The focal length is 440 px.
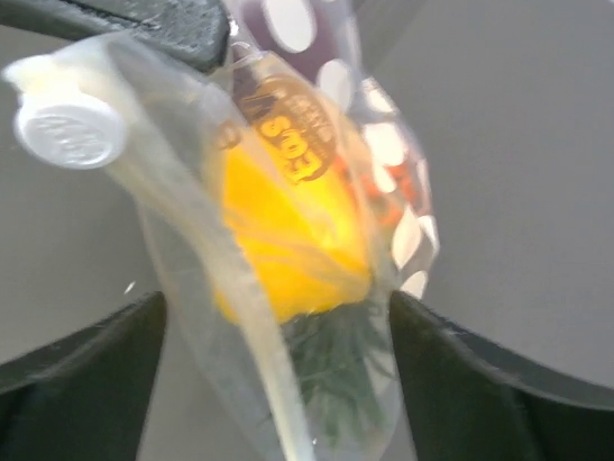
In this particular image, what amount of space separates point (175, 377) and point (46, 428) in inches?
9.20

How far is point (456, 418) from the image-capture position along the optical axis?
0.091 meters

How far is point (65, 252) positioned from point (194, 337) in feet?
0.364

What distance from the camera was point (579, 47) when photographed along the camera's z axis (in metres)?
0.482

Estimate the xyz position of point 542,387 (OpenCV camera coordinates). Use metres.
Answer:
(0.040, 0.027, 0.075)

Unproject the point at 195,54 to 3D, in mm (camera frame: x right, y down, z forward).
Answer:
(-23, -36, 89)

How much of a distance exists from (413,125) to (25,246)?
33.0 cm

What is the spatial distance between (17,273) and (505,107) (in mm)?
441

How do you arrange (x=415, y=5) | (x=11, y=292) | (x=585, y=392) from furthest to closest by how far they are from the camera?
(x=415, y=5) → (x=11, y=292) → (x=585, y=392)

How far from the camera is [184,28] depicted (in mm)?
87

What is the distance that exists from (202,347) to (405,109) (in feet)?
0.896

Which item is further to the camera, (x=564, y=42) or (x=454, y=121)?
(x=564, y=42)

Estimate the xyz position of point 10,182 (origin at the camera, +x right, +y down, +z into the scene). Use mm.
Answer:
(-219, -35, 314)

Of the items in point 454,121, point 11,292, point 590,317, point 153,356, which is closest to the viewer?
point 153,356

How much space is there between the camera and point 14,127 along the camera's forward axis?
32.9 centimetres

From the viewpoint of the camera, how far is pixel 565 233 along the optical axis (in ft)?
1.287

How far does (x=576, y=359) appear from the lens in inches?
13.83

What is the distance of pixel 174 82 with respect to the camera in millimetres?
92

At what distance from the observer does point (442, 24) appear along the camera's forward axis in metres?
0.457

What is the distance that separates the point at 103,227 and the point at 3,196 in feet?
0.249

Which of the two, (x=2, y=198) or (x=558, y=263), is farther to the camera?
(x=558, y=263)

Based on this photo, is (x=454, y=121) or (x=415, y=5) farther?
(x=415, y=5)

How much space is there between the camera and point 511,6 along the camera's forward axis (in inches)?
19.11
